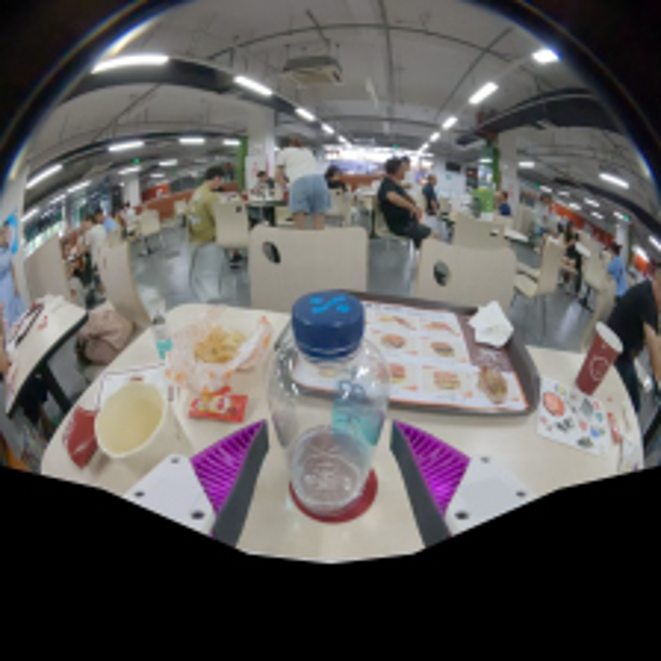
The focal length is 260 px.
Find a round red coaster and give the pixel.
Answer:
[331, 509]

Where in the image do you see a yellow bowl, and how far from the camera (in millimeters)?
(131, 423), 196 millimeters

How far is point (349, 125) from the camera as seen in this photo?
548.2 cm

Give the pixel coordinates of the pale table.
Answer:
[538, 450]

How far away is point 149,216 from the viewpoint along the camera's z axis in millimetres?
3634

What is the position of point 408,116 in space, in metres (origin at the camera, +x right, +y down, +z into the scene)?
(1.927, -5.352, 4.539)

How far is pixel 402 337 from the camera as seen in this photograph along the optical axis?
1.421 feet

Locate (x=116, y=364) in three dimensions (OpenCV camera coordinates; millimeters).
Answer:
(-414, 68, 357)

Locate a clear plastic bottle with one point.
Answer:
(329, 379)

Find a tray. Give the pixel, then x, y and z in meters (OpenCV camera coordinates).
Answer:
(450,361), at (0.189, 0.052, 0.382)

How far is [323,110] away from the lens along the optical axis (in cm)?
465.5

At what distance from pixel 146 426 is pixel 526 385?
52.5 centimetres

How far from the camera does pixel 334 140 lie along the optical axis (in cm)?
605.2

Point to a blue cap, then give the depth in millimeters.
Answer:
[329, 320], 91 millimeters

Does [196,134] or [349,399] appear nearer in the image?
[349,399]

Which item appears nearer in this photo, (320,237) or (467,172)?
(320,237)

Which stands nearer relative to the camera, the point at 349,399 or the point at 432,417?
the point at 349,399

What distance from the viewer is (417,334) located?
1.446 ft

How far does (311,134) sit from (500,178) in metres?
5.398

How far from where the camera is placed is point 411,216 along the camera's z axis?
7.406 ft

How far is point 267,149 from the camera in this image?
535.9 centimetres

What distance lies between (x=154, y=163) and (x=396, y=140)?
7149 millimetres

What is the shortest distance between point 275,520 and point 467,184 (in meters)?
8.223
